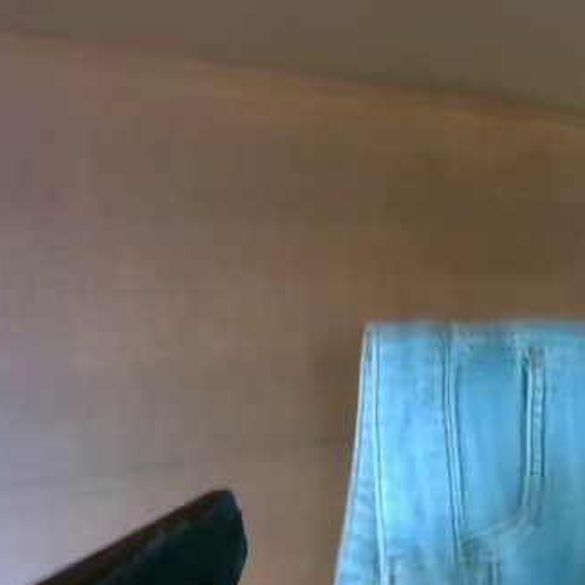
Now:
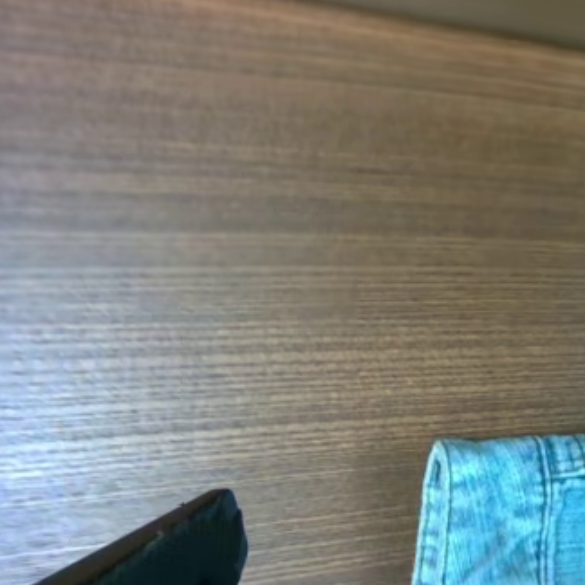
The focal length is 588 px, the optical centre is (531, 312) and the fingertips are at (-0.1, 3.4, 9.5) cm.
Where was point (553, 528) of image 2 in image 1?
[453, 386]
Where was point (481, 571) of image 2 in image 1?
[402, 415]
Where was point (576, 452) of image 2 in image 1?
[467, 331]
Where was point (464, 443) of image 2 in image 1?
[387, 324]
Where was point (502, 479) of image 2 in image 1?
[415, 353]
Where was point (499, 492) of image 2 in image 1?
[412, 361]
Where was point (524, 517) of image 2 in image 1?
[431, 379]
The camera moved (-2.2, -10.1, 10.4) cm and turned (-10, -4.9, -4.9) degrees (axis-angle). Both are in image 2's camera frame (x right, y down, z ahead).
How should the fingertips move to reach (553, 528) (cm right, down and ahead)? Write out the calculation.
In image 1: (453, 386)
Lens distortion: small
With the camera's turn undone = (453, 386) rotated by (10, 4.9, 4.9) degrees = (503, 278)
Disparity in y = 278 - 528 = -250 px
Pixels from centre = 278 - 312 = -34 px
Depth = (focal length × move down - pixels from centre × move ahead) / disparity = (588 × (-10.1) - (-34) × 10.4) / (-250) = (-5938.8 - (-353.6)) / (-250) = -5585.2 / (-250) = 22.3 cm
Right of the camera = (x - centre x) × depth / focal length = (553 - 531) × 22.3 / 588 = 0.8 cm
Down from the camera = (y - centre y) × depth / focal length = (528 - 312) × 22.3 / 588 = 8.2 cm
Offset = (right, down, depth) - fingertips = (0.8, 8.2, 22.3) - (-0.1, 3.4, 9.5) = (0.9, 4.8, 12.8) cm
If I closed now, would that point be between the fingertips? no
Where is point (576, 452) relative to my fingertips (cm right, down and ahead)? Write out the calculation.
In image 1: (467, 331)
Lens distortion: small
With the camera's turn undone = (467, 331) rotated by (10, 4.9, 4.9) degrees = (520, 225)
Disparity in y = 225 - 452 = -227 px
Pixels from centre = 225 - 312 = -87 px
Depth = (focal length × move down - pixels from centre × move ahead) / disparity = (588 × (-10.1) - (-87) × 10.4) / (-227) = (-5938.8 - (-904.8)) / (-227) = -5034 / (-227) = 22.2 cm
Right of the camera = (x - centre x) × depth / focal length = (576 - 531) × 22.2 / 588 = 1.7 cm
Down from the camera = (y - centre y) × depth / focal length = (452 - 312) × 22.2 / 588 = 5.3 cm
Offset = (right, down, depth) - fingertips = (1.7, 5.3, 22.2) - (-0.1, 3.4, 9.5) = (1.8, 1.9, 12.7) cm
If I closed now, would that point be between the fingertips? no
